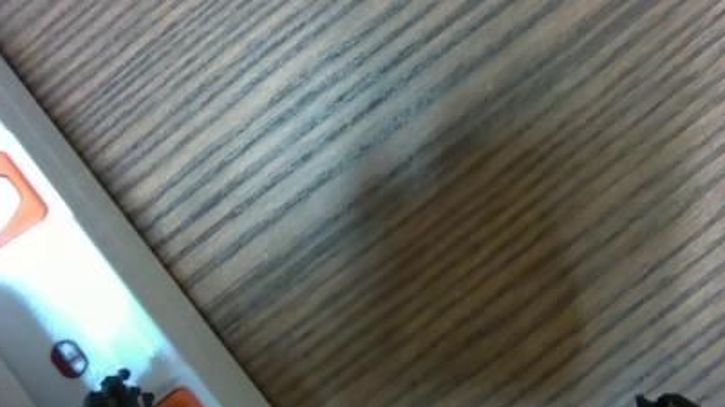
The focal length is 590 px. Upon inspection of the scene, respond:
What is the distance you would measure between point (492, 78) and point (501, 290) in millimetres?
43

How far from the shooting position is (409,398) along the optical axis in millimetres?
122

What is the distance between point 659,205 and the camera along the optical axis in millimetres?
114

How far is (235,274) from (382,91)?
4.9cm

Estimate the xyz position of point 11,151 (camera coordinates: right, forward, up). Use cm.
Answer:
(-6.4, 11.2, 1.0)

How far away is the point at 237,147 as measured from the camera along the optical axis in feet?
0.411

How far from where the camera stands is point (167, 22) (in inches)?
4.99

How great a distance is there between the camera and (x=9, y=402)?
91mm

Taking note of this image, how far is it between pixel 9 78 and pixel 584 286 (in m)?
0.125

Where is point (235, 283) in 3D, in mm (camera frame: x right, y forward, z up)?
(-26, 126, -17)

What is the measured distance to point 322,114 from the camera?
123 mm

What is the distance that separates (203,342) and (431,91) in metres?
0.068

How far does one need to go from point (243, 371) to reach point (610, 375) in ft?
0.249

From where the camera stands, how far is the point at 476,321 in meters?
0.119

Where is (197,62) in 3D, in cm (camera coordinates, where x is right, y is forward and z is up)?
(-3.4, 12.6, 3.0)

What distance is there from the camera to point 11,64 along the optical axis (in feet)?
0.431

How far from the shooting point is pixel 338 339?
12.3cm
